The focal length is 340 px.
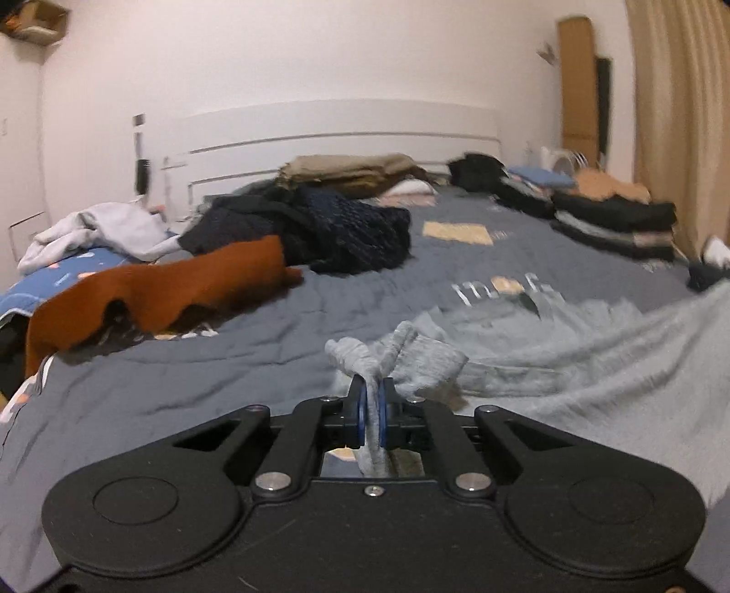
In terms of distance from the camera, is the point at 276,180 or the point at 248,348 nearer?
the point at 248,348

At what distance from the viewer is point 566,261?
0.689 metres

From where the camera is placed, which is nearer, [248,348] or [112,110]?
[248,348]

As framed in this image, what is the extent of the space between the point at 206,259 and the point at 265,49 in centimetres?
151.2

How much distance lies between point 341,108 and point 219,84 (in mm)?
674

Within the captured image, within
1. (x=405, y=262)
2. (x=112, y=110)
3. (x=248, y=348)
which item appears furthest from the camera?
(x=112, y=110)

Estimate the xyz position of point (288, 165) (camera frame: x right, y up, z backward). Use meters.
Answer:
(-0.371, 0.580, -1.354)

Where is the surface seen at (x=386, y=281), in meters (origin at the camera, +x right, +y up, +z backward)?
(0.020, 0.034, -0.587)

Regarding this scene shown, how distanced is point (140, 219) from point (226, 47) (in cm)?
115.7

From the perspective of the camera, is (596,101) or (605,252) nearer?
(605,252)

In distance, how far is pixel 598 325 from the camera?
0.404 meters

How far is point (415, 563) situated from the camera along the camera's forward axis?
4.0cm

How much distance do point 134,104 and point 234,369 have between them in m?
1.869

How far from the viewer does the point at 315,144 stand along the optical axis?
5.126 ft

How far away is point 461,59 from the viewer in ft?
5.160

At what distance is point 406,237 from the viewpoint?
0.673 m

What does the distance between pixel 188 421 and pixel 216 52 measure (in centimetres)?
186.1

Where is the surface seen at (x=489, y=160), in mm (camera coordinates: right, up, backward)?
(600, 734, -1606)

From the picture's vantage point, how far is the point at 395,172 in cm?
148.3

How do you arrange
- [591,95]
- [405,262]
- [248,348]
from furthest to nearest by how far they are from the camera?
[591,95]
[405,262]
[248,348]

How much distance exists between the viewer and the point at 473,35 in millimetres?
1522

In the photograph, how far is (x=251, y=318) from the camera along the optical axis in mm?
468

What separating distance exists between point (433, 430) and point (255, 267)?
465 millimetres
